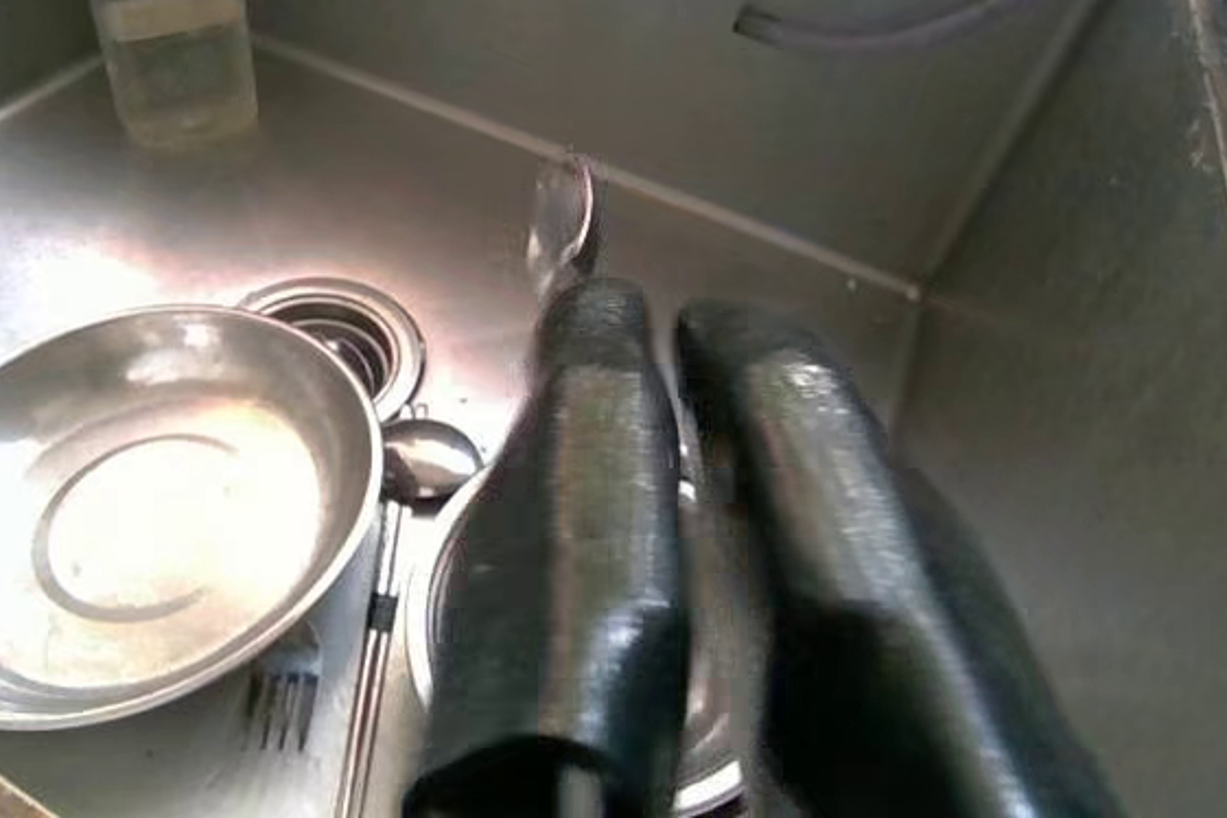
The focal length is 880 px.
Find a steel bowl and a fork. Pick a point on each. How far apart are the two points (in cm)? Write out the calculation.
Steel bowl: pixel (112, 517), depth ≈ 35.7 cm
Fork: pixel (283, 685), depth ≈ 32.2 cm
Difference in the image plane ≈ 9.6 cm
Depth difference = 35.7 - 32.2 = 3.5 cm
Total distance = √(difference in the image plane² + depth difference²) = √(9.6² + 3.5²) = 10.2 cm
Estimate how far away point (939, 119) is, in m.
0.421
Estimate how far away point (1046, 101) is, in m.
0.362
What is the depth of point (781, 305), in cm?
47.4
